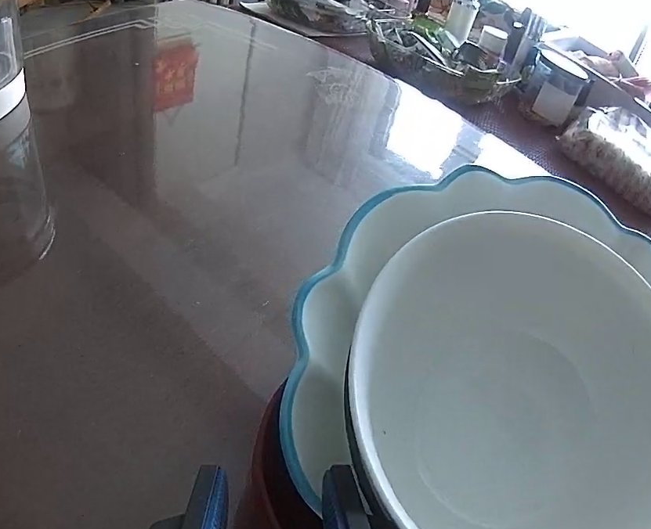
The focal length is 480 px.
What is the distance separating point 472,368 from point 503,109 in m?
0.698

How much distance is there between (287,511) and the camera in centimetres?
12.4

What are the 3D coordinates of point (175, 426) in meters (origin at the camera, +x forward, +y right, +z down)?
(0.187, -0.063, 0.067)

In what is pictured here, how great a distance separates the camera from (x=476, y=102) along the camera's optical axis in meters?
0.662

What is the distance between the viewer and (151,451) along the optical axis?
176 millimetres

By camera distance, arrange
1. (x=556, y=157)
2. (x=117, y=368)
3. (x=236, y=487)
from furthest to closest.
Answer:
(x=556, y=157), (x=117, y=368), (x=236, y=487)

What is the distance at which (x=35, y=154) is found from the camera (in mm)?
301

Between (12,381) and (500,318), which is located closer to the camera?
(500,318)

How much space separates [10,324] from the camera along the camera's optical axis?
20.2cm

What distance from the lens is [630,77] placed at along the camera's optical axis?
0.733 meters

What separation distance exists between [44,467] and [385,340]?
14.8 cm

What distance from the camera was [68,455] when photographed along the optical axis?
0.542 ft

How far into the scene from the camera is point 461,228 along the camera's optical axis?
0.444ft

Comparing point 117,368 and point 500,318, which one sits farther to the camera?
point 117,368

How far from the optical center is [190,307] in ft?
0.766

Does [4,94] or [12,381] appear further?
[4,94]

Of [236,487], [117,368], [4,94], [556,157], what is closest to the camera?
[236,487]

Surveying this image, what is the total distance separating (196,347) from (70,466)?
0.081 m

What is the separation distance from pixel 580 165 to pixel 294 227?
1.845 feet

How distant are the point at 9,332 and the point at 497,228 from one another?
0.217 meters

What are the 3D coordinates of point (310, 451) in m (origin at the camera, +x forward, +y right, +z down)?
(0.118, -0.003, 0.048)

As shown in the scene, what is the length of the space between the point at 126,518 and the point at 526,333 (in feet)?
0.518

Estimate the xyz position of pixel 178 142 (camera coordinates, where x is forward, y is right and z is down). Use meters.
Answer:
(0.337, -0.105, -0.093)
